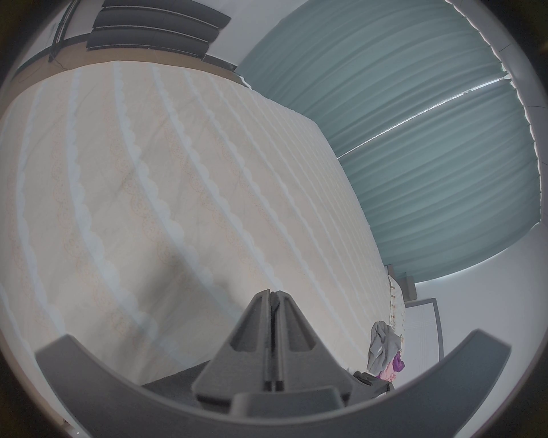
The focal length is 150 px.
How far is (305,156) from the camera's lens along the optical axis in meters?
0.509

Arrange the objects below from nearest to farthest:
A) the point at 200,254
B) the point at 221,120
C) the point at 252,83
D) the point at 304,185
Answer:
the point at 200,254
the point at 221,120
the point at 304,185
the point at 252,83

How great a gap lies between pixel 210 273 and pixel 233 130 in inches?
10.55

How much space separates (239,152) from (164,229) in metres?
0.193

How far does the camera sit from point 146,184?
133 millimetres

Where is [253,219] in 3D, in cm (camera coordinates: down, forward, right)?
(0.1, 23.1, -3.2)

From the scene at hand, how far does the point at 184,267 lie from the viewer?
0.139 m

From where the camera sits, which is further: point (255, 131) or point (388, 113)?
point (388, 113)

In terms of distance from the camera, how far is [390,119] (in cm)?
89.3

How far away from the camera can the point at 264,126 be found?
371 millimetres

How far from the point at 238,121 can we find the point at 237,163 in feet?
0.430

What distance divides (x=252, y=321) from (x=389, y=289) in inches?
60.00

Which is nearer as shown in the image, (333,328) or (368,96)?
(333,328)

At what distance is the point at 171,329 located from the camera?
0.346 ft

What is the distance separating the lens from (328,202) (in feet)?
1.665

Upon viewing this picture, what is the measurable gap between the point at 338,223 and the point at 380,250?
1.350m

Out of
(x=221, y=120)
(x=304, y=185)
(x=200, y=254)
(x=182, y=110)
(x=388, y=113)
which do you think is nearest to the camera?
(x=200, y=254)

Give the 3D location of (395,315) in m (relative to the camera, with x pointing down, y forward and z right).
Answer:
(0.750, 0.817, 0.948)

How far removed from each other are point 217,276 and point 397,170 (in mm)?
1520

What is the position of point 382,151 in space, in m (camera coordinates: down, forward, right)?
(-0.588, 1.040, 0.941)

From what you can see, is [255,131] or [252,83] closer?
[255,131]

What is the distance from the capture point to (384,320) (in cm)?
68.6

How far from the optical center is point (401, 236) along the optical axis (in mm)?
1220
